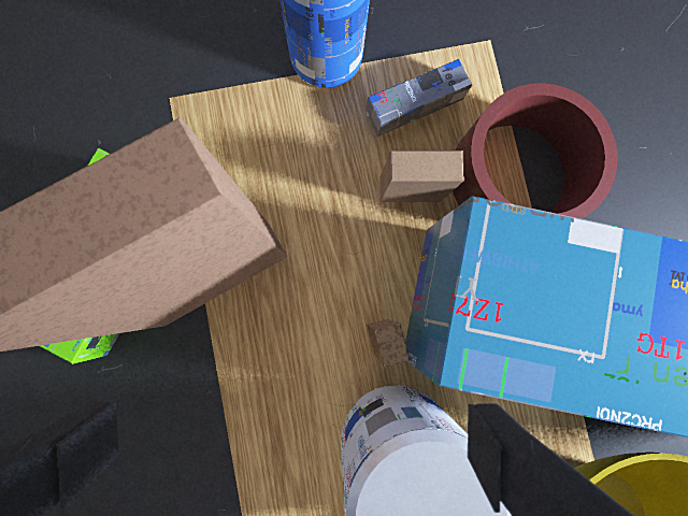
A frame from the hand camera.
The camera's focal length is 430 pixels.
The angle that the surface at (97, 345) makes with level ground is 90 deg.
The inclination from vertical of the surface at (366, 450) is 1 deg.
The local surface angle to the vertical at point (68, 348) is 90 deg.
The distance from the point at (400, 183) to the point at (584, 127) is 13 cm.
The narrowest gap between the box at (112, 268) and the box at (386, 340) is 7 cm.
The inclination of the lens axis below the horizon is 84 deg.
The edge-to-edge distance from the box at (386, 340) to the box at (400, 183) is 8 cm.
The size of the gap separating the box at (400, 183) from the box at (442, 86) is 3 cm.
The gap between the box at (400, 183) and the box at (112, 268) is 8 cm.
